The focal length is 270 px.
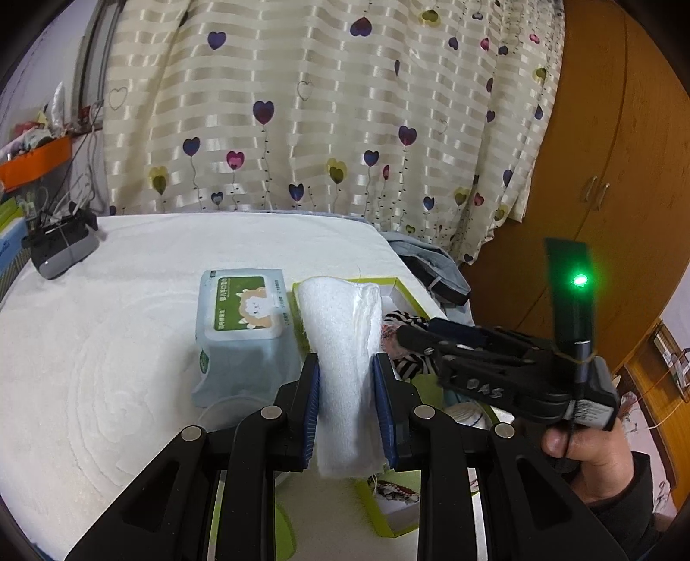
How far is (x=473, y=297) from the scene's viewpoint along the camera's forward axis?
3.466 feet

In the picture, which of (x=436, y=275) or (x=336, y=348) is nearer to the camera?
(x=336, y=348)

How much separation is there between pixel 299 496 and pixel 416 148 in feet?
2.840

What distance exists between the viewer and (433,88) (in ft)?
1.903

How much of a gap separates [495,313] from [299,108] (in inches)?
39.17

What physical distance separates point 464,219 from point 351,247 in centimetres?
66.6

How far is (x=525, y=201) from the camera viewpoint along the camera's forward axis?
77.6cm

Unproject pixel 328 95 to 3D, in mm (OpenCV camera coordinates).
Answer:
(-39, -488, 525)

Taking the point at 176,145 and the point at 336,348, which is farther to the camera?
the point at 176,145

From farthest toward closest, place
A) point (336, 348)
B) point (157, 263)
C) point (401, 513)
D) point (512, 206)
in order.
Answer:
point (512, 206), point (157, 263), point (401, 513), point (336, 348)

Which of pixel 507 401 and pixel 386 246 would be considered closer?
pixel 507 401

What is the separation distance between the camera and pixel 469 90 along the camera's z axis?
57.0 centimetres

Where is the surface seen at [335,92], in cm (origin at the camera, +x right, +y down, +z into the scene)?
(-2.3, -50.0, 52.7)

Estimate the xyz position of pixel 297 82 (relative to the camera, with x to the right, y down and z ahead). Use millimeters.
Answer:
(-104, -469, 451)

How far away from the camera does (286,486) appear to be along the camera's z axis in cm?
16.8

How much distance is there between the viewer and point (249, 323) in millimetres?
204

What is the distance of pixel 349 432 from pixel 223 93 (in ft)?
2.234

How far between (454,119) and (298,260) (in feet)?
2.244

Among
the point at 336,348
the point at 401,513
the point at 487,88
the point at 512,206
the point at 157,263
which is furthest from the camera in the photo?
the point at 512,206

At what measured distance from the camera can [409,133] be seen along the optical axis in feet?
2.274

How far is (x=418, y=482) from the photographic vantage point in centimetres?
14.4

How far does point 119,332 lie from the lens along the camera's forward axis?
0.224 metres

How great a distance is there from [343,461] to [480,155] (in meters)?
0.983
